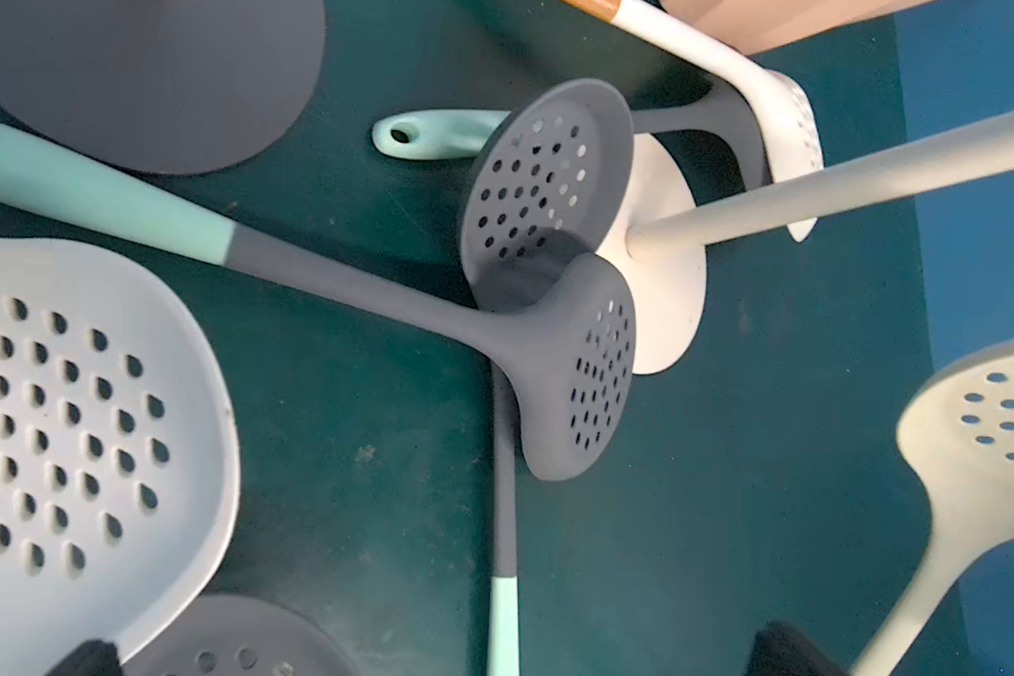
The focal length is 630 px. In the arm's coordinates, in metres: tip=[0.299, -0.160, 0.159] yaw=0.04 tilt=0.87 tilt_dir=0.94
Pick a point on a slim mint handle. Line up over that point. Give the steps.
Slim mint handle: at (427, 134)
Going straight down, the gripper lands at: (176, 512)
Error right in the image ≈ 0.092 m
Error up in the image ≈ 0.141 m
Image right, in the arm's axes = (cos(yaw), sin(yaw)) = (cos(0.04), sin(0.04)) = (0.999, 0.040)
Image up, in the arm's axes = (-sin(yaw), cos(yaw)) = (-0.040, 0.999)
Move = error right · image right + error up · image up = 0.092 · (0.999, 0.040) + 0.141 · (-0.040, 0.999) = (0.086, 0.145) m
New position = tip + move = (0.299, -0.160) + (0.086, 0.145) = (0.385, -0.015) m
Distance to move = √(0.086² + 0.145²) = 0.169 m
Lined up to begin with (within 0.02 m)? 0.169 ≥ 0.02, so no
